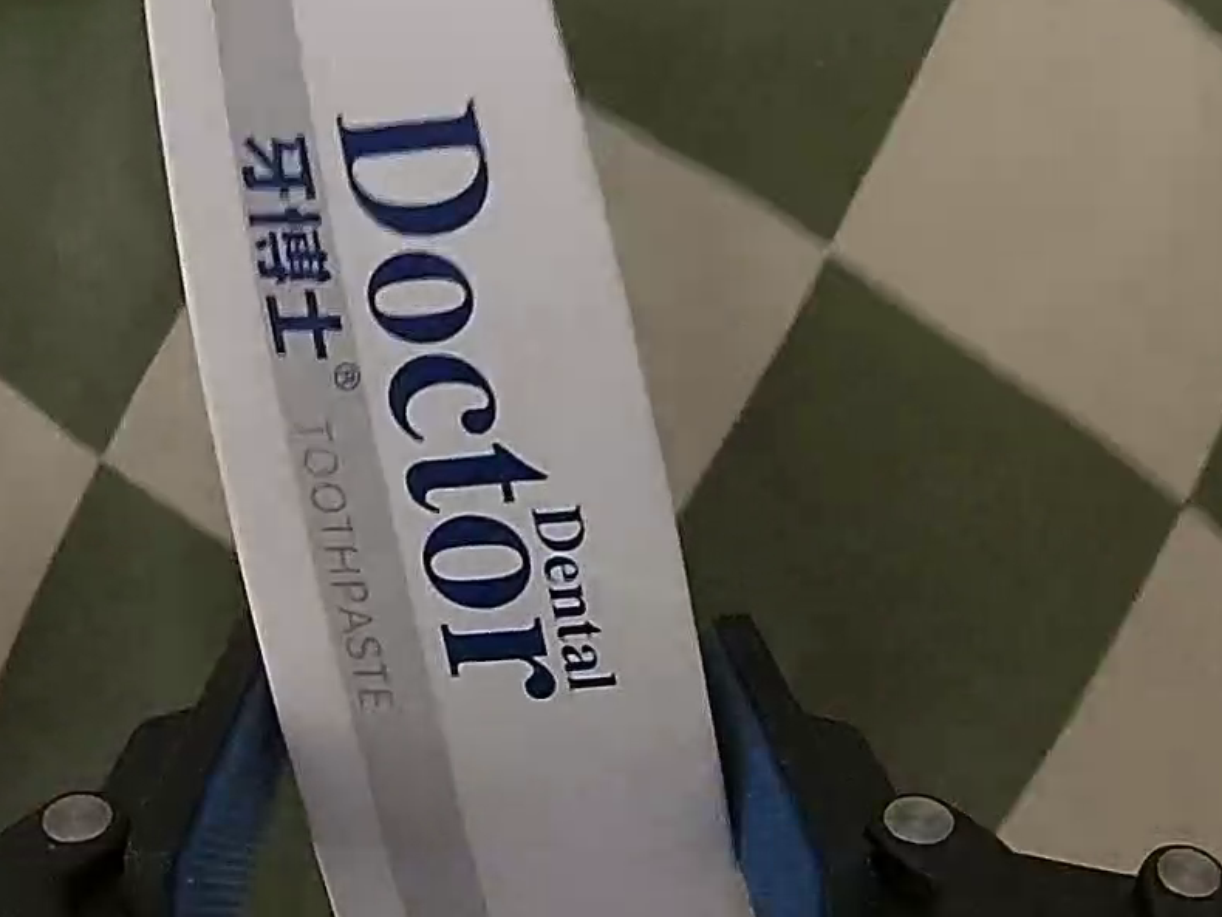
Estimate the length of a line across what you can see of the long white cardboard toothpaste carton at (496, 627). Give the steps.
True span: about 4.1 cm
Edge pixels: (269, 681), (688, 583)
Apparent span = sqrt((688 - 269)^2 + (681 - 583)^2) = 430 px
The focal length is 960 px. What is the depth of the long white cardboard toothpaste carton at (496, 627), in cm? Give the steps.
Depth = focal length * true span / apparent span = 960 * 4.1 / 430 = 9.2 cm
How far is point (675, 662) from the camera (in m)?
0.088
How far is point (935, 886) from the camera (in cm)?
6.2
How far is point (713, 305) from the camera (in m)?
0.113
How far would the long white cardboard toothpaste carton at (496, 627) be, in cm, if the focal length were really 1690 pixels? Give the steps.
Depth = focal length * true span / apparent span = 1690 * 4.1 / 430 = 16.1 cm
